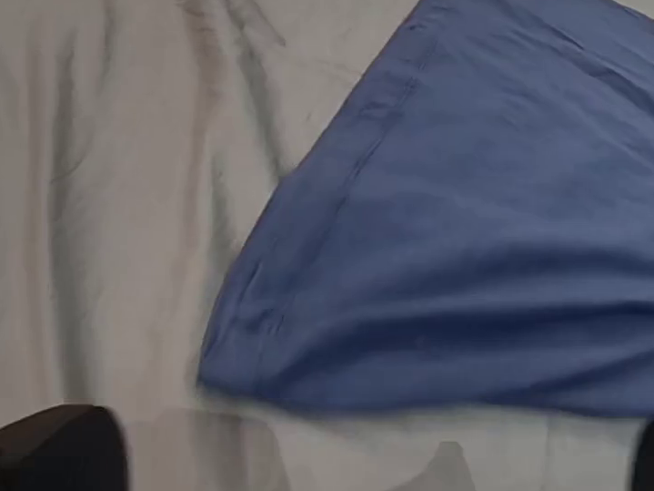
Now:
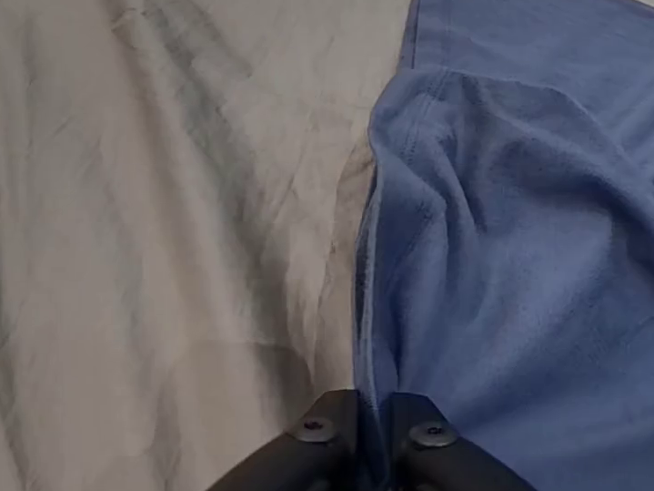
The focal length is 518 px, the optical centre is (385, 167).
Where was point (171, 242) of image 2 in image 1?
[215, 139]
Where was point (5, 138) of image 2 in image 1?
[87, 61]
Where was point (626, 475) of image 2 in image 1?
[555, 351]
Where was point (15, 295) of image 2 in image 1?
[86, 160]
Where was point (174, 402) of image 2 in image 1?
[202, 239]
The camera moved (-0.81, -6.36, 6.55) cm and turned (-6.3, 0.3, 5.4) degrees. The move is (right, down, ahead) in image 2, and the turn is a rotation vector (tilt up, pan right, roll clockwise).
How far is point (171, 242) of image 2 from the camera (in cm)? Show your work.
In image 1: (215, 139)
Lens distortion: too large to triangulate
Depth by eye: about 19.0 cm
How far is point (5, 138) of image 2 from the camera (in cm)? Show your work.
In image 1: (87, 61)
Lens distortion: too large to triangulate
Depth by eye: about 20.6 cm
